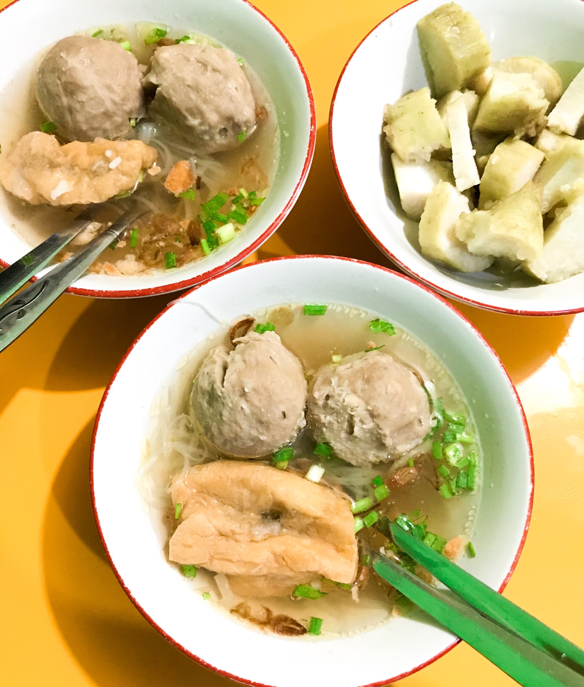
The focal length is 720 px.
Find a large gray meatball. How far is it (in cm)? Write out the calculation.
Position in the image: (250, 396)
Edge pixels: (232, 455), (269, 332)
Apparent size = √((269 - 232)² + (455 - 332)²) = 128 px
Actual size ≈ 4.7 cm
Distance = focal length × actual size / apparent size = 720 × 4.7 / 128 = 26.4 cm
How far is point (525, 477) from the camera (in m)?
0.24
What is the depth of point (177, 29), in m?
0.32
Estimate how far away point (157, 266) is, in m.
0.30
